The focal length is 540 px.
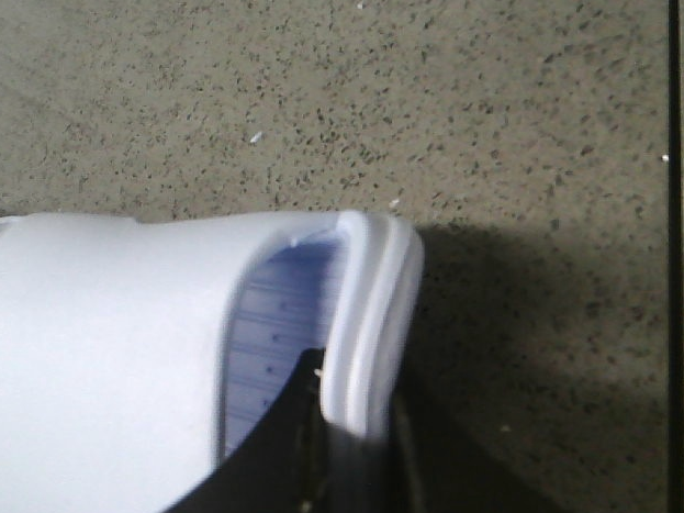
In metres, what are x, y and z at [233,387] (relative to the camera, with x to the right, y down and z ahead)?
(-0.034, 0.041, 0.172)

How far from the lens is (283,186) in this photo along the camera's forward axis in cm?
21.4

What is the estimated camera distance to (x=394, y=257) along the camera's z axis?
0.10 metres

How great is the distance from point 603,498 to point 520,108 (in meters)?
0.11

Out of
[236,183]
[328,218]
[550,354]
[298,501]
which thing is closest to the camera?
[298,501]

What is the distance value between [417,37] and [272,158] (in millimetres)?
73

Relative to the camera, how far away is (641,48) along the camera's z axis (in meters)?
0.15

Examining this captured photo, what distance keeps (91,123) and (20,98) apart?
0.397ft

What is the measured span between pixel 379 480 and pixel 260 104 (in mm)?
186

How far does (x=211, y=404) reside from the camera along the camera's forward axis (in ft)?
0.51

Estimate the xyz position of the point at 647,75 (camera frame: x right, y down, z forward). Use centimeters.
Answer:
(8.3, -5.0, 14.8)

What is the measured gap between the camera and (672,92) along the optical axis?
14.4cm

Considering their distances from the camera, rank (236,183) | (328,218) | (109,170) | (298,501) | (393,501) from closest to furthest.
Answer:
(298,501), (393,501), (328,218), (236,183), (109,170)

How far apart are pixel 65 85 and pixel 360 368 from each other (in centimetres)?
35.5

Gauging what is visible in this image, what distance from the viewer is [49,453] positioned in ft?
0.60

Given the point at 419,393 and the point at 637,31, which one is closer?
the point at 419,393

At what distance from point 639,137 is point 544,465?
0.291 ft

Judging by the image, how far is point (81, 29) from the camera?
14.64 inches

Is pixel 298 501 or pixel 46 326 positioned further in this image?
pixel 46 326

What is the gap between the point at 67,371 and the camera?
7.11 inches

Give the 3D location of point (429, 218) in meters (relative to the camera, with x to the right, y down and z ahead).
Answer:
(0.028, -0.012, 0.174)

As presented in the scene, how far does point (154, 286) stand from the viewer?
17.5 centimetres

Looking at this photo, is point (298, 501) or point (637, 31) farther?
point (637, 31)
